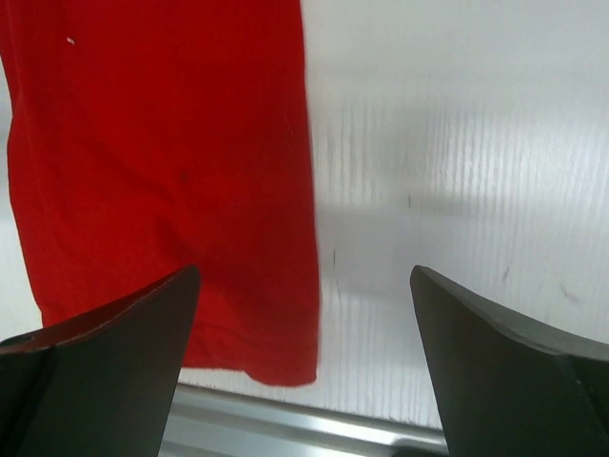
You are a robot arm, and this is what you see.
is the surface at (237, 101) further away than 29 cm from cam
No
